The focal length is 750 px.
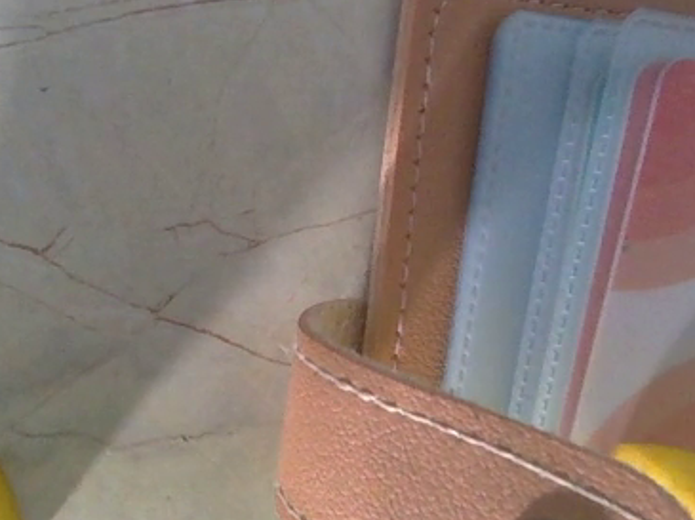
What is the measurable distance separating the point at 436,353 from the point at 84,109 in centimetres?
5.0

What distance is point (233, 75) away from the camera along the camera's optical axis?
0.082 m

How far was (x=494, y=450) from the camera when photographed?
0.061 metres

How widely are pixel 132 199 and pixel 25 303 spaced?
17 mm

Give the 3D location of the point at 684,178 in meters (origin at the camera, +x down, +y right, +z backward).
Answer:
(-0.009, 0.037, -0.085)

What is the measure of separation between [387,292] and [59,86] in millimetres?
44

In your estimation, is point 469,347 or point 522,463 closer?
point 522,463

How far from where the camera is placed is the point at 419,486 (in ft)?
0.211

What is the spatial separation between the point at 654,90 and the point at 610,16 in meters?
0.014

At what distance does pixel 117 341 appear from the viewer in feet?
0.286

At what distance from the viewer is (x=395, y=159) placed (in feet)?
0.288

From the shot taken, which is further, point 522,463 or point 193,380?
point 193,380

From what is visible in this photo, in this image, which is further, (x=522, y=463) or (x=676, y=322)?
(x=676, y=322)

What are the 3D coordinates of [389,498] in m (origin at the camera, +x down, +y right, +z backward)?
(0.020, 0.003, -0.066)

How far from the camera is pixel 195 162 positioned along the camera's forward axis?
8.4 centimetres

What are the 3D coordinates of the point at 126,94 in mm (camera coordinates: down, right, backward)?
(-18, -24, -80)

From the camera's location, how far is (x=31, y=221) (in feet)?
0.266

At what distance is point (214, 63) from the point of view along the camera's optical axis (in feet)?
0.268

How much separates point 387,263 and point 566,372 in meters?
0.024

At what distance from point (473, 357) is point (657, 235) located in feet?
0.082

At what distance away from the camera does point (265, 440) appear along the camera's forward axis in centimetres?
9.6
